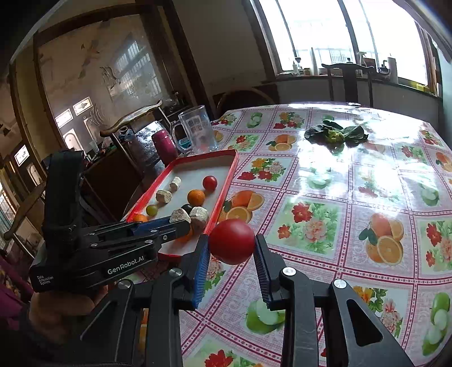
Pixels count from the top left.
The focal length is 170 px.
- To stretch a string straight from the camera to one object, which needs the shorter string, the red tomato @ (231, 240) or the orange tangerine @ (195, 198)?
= the red tomato
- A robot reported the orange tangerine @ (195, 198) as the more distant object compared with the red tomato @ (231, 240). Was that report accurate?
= yes
